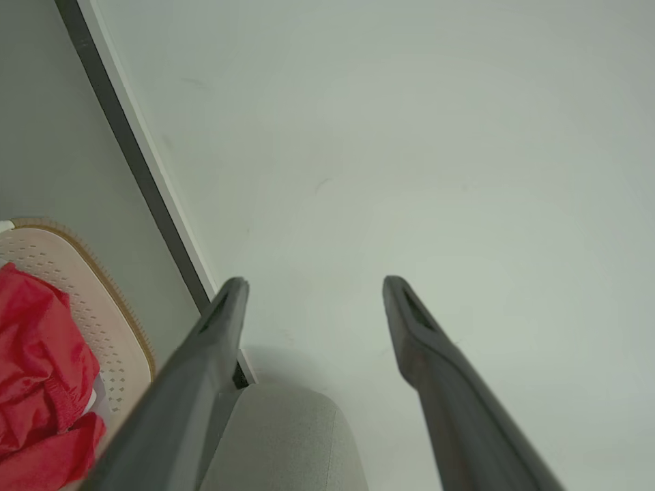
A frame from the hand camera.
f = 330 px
What's the range from the camera to the spot at x=27, y=192, in cm? Round it.
Roughly 44cm.
Guess how far the spot at x=497, y=146 is from the lens. In cm, please. Round it.
Roughly 55cm.
Less than 10cm from the camera: is that where the spot at x=416, y=354 is? Reply YES or NO.
YES.
What distance is the spot at x=241, y=109 from the camera at, in cm? Round it.
Roughly 57cm.
Tell me how far into the scene the spot at x=65, y=389 sits, measured from the camera. In cm, please. Round it.
Roughly 33cm.
